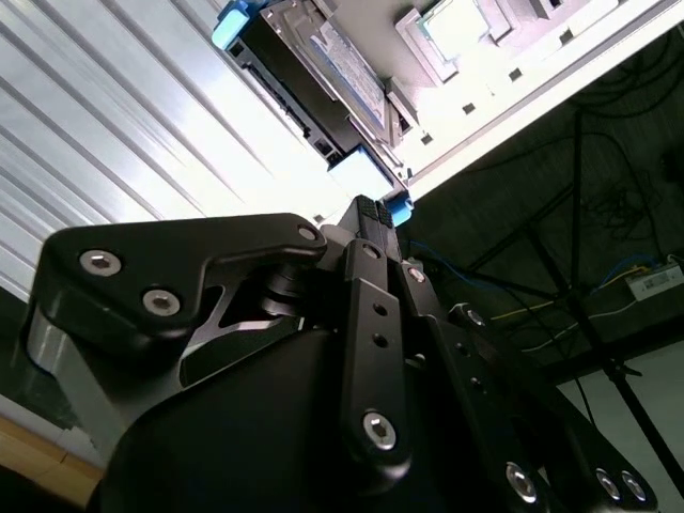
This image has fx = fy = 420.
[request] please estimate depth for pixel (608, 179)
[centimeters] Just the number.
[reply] 120.0
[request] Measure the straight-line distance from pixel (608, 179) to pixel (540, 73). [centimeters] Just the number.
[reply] 108.4
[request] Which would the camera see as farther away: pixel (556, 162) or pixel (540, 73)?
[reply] pixel (556, 162)
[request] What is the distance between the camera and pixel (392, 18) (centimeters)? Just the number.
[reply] 29.0
